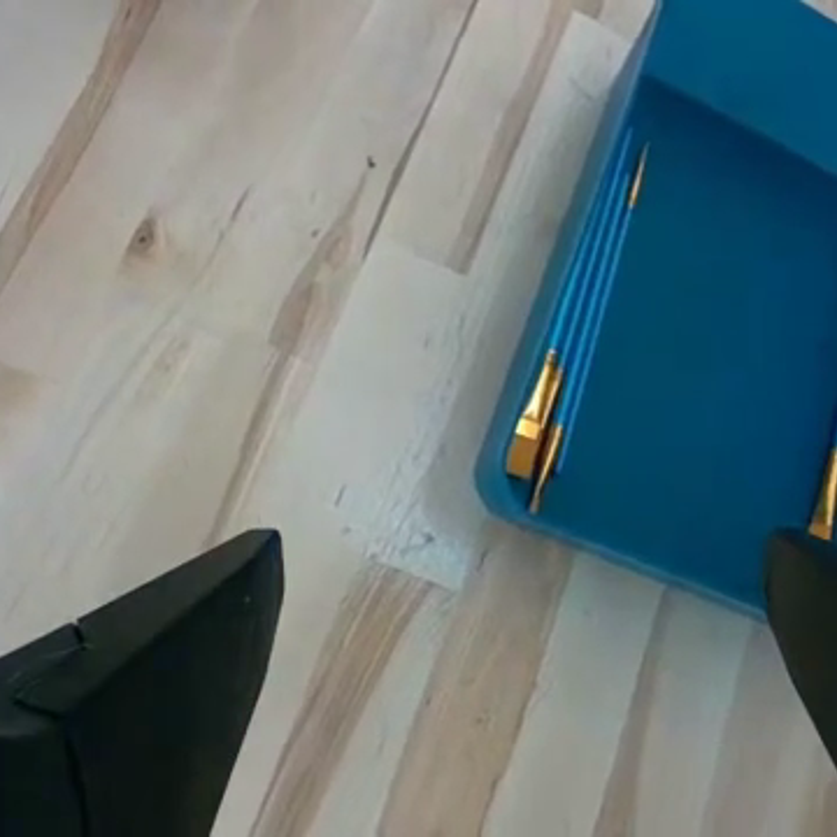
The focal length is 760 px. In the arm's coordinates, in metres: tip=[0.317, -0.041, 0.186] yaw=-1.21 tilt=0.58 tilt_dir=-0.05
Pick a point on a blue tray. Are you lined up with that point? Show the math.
Blue tray: pixel (814, 147)
Where the gripper would land: (357, 559)
Error right in the picture ≈ 0.227 m
Error up in the picture ≈ 0.206 m
Picture right, in the arm's axes = (cos(yaw), sin(yaw)) = (cos(-1.21), sin(-1.21)) = (0.353, -0.936)
Picture up, in the arm's axes = (-sin(yaw), cos(yaw)) = (0.936, 0.353)
Move = error right × picture right + error up × picture up = 0.227 × (0.353, -0.936) + 0.206 × (0.936, 0.353) = (0.273, -0.140) m
Target = tip + move = (0.317, -0.041) + (0.273, -0.140) = (0.590, -0.181) m
Length of the move = √(0.273² + (-0.140)²) = 0.307 m
Lined up (within 0.02 m)? 0.307 ≥ 0.02, so no
